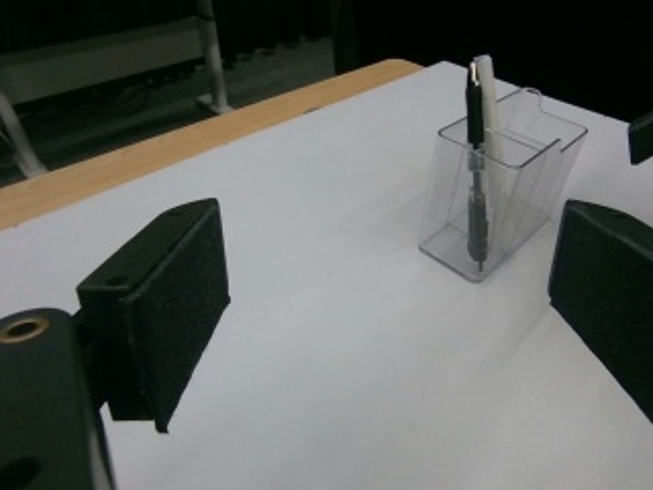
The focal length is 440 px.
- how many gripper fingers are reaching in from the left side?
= just one
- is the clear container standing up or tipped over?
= it's standing upright on the table.
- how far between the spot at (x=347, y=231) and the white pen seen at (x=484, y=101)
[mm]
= 147
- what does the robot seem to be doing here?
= probably handling pens and a holder
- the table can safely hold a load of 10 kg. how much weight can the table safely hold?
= 10 kg
